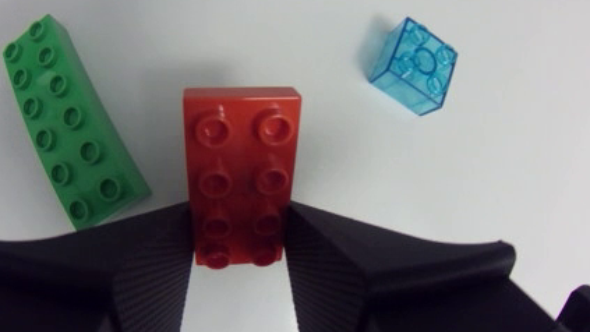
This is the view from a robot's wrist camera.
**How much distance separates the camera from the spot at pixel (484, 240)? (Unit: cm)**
15.0 cm

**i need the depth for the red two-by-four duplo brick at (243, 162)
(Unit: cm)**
9.0 cm

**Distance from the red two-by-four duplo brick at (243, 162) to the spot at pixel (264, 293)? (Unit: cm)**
6.9 cm

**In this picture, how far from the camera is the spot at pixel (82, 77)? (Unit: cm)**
10.8 cm

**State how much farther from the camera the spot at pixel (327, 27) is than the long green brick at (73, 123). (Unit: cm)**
3.9 cm

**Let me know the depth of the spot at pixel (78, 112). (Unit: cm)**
9.7 cm

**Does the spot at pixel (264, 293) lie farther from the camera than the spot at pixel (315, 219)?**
yes

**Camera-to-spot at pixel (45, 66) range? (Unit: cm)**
9.5 cm

